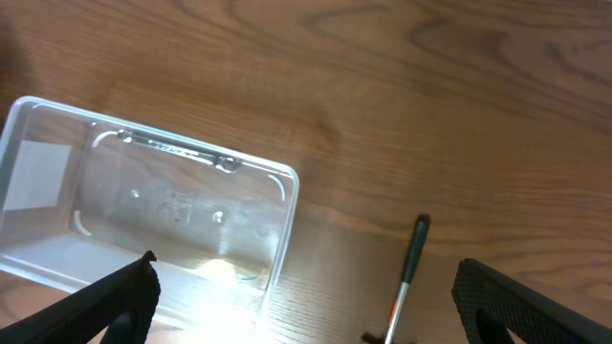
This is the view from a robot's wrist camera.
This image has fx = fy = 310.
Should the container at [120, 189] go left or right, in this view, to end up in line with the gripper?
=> Right.
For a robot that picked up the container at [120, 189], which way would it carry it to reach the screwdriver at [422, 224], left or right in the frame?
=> Right.
